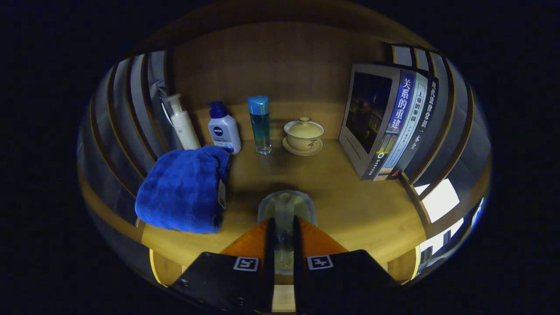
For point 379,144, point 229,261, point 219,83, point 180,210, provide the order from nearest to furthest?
point 229,261, point 180,210, point 379,144, point 219,83

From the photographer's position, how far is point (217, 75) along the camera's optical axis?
23.9 centimetres

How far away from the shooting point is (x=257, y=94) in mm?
289

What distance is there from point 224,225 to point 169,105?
31.2 cm

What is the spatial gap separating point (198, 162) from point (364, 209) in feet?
0.929

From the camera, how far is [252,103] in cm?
23.4

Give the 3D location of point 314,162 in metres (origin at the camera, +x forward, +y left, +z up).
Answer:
(0.307, -0.067, 0.003)

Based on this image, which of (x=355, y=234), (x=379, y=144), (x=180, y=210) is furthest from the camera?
(x=379, y=144)

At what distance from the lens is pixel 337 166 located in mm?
294

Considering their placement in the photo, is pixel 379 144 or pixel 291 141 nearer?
pixel 379 144

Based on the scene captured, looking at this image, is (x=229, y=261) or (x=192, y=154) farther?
(x=192, y=154)

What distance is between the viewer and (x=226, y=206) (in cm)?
21.6

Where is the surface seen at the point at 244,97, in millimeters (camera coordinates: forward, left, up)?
(292, 91, 176)

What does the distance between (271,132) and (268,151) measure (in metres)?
0.072

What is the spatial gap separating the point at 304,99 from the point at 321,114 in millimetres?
64

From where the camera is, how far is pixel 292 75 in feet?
0.839

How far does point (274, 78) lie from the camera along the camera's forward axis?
261 millimetres

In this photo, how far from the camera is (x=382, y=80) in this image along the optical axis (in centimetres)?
14.6

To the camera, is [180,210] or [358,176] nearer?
[180,210]

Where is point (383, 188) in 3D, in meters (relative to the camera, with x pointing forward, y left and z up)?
(0.237, -0.202, -0.059)

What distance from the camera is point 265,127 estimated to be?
281mm

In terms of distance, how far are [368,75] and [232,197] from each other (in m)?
0.354

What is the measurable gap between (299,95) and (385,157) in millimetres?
237
